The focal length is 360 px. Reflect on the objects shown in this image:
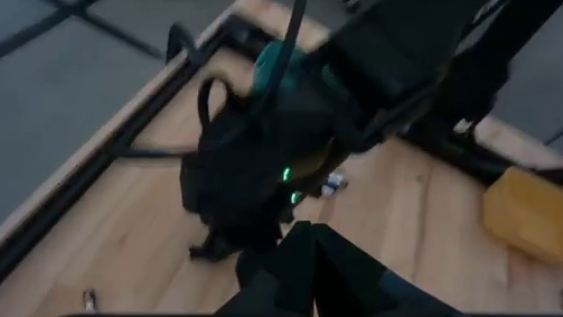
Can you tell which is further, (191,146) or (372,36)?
(191,146)

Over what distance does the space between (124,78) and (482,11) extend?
5.194ft

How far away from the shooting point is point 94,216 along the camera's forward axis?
37.6cm

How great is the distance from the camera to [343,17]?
2.417 metres

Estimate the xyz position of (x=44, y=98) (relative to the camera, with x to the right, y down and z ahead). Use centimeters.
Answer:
(-92.8, -23.6, 140.3)

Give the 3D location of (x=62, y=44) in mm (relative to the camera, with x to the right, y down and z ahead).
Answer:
(-968, -502, 1594)

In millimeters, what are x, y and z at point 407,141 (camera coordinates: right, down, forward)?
(207, -27, 598)

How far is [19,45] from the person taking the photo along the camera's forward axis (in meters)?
1.520

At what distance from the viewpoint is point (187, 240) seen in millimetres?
392

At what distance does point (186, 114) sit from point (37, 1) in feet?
5.623

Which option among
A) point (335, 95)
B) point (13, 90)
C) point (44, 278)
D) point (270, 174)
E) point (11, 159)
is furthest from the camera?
point (13, 90)

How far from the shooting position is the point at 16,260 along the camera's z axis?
12.72 inches

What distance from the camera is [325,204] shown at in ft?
1.562

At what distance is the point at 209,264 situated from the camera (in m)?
0.383

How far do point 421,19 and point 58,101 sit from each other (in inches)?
60.06

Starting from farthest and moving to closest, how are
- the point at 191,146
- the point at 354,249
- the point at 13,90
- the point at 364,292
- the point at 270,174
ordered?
1. the point at 13,90
2. the point at 191,146
3. the point at 270,174
4. the point at 354,249
5. the point at 364,292

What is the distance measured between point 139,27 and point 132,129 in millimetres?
1586

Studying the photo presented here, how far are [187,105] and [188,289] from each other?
253mm

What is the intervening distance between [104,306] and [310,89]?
0.903 ft

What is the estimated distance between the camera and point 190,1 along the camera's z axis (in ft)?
6.767

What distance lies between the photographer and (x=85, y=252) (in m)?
0.352

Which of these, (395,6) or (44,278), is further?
(44,278)

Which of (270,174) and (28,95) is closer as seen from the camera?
(270,174)
